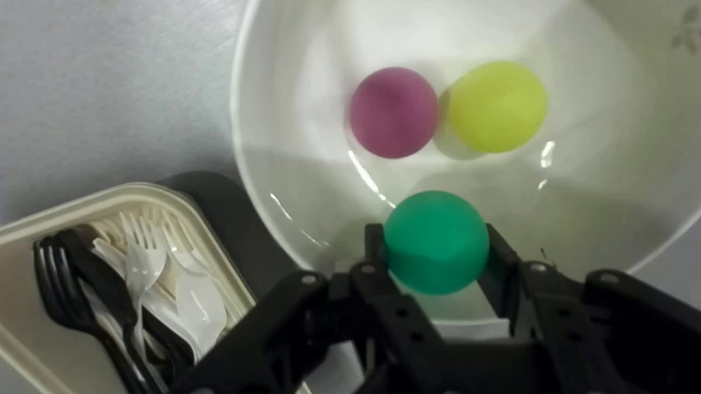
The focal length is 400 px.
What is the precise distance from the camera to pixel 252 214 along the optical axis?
0.25m

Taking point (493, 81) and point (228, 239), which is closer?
point (493, 81)

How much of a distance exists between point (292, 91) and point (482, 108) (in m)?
0.09

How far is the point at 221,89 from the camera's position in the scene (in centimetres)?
21.2

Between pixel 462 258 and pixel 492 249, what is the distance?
0.01 meters

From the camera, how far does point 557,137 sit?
0.20 metres

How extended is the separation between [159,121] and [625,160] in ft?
0.76

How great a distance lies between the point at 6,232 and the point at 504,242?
0.791 ft

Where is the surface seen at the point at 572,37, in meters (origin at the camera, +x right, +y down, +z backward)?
(0.098, -0.071, -0.178)

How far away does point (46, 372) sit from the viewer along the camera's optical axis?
258mm

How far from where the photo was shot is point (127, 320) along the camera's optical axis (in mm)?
269

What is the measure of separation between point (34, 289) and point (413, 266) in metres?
0.26

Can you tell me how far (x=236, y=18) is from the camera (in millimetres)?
195

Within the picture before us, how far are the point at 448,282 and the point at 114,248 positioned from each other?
0.709 ft

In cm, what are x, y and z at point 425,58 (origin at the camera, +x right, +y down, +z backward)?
(3.5, -6.8, -19.4)

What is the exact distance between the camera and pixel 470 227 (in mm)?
146

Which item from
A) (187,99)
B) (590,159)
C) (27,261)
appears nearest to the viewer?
(590,159)

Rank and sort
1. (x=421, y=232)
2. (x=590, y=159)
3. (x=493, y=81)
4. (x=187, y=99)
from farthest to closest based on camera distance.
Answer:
(x=187, y=99) → (x=590, y=159) → (x=493, y=81) → (x=421, y=232)

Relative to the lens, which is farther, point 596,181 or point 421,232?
point 596,181

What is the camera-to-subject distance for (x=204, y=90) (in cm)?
21.2

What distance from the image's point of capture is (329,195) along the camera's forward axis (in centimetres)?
20.7

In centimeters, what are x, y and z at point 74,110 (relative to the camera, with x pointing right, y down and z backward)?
(-15.1, -4.8, -21.8)
